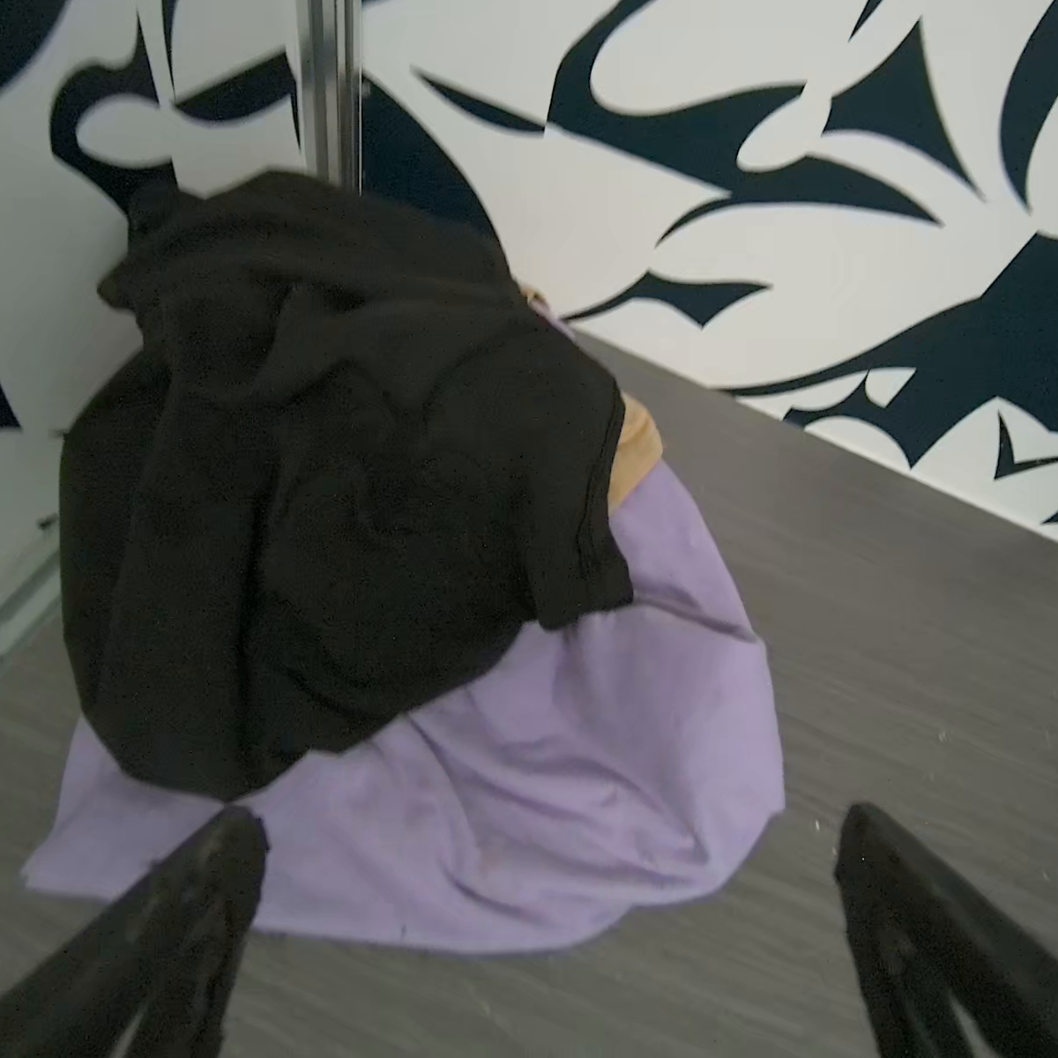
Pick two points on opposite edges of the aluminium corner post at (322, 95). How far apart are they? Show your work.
Actual size ≈ 4.5 cm
Endpoints: (297, 96), (362, 95)
Size in the image = √((362 - 297)² + (96 - 95)²) = 65 px
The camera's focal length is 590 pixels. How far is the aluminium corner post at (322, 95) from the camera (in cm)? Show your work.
Depth = focal length × actual size / size in the image = 590 × 4.5 / 65 = 40.8 cm
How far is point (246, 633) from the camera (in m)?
0.256
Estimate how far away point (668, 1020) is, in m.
0.246
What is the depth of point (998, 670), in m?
0.396
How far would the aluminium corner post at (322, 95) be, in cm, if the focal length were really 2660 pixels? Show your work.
Depth = focal length × actual size / size in the image = 2660 × 4.5 / 65 = 184.2 cm
